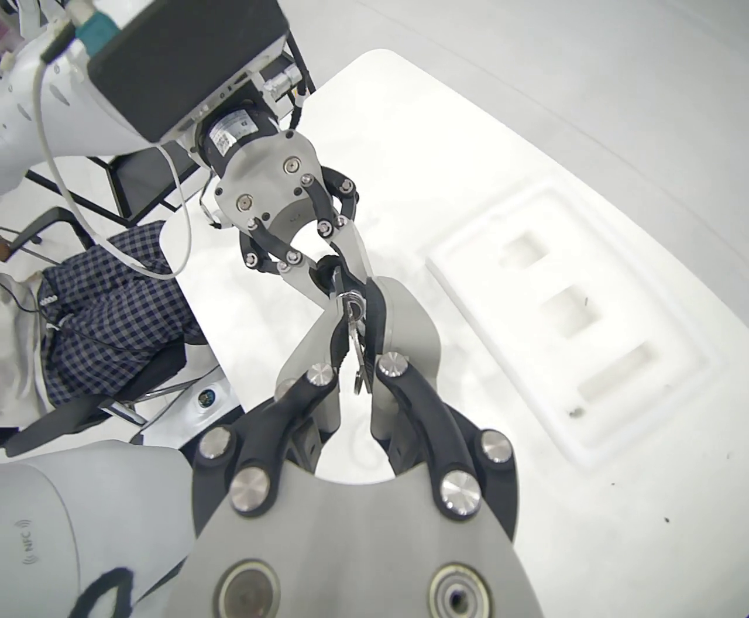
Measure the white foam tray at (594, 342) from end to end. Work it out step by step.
Real size ~ 32.2 cm
Edges: (496, 205), (654, 423)
Apparent size = sqrt((654 - 496)**2 + (423 - 205)**2) = 269 px
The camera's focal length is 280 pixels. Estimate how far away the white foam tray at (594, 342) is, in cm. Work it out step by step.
Depth = focal length * real size / apparent size = 280 * 32.2 / 269 = 33.5 cm
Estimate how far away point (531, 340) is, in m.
0.333
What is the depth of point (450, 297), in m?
0.394
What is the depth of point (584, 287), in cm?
33.5
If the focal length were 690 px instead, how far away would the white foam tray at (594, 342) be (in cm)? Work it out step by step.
Depth = focal length * real size / apparent size = 690 * 32.2 / 269 = 82.6 cm
